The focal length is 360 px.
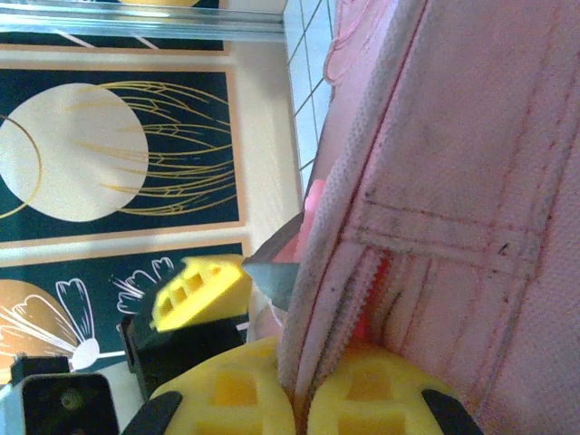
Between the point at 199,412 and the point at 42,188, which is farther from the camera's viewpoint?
the point at 42,188

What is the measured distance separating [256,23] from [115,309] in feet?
2.051

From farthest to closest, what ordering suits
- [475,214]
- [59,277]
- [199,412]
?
[59,277]
[475,214]
[199,412]

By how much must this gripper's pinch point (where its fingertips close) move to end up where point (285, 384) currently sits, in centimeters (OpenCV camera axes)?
(-0.3, -0.4, -2.6)

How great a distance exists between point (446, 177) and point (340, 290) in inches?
1.40

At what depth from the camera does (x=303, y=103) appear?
0.610 m

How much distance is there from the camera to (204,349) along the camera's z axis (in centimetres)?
22.4

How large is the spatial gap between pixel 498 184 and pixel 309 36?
1.763 ft

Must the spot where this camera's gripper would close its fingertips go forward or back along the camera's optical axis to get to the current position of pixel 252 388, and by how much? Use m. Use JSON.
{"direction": "back", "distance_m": 0.022}

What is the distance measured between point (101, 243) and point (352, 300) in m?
0.679

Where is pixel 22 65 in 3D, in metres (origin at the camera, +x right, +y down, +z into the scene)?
(-0.480, -0.279, 0.636)

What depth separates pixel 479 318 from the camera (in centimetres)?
8.7

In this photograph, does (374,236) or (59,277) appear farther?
(59,277)

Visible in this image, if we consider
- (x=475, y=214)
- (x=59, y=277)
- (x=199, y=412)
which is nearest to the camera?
(x=199, y=412)

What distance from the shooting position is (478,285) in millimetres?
86

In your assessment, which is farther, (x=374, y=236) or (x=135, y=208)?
(x=135, y=208)

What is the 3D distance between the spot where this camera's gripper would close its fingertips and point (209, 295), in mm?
102

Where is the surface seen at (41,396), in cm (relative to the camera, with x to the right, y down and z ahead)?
(-10.7, 7.5, 15.2)

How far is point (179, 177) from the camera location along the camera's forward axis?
693mm

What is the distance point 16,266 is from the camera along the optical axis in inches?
24.07

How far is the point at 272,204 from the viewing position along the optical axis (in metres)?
0.728

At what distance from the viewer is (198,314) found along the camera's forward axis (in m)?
0.192

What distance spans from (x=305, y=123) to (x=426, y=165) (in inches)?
21.60

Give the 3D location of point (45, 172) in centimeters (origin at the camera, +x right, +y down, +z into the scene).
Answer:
(-43.7, -8.7, 63.4)

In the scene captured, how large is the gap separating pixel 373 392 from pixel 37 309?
71.9 centimetres

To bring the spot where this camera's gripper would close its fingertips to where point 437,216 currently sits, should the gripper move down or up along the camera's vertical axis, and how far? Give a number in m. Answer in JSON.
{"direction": "up", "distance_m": 0.036}

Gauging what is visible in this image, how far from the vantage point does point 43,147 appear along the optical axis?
2.087 ft
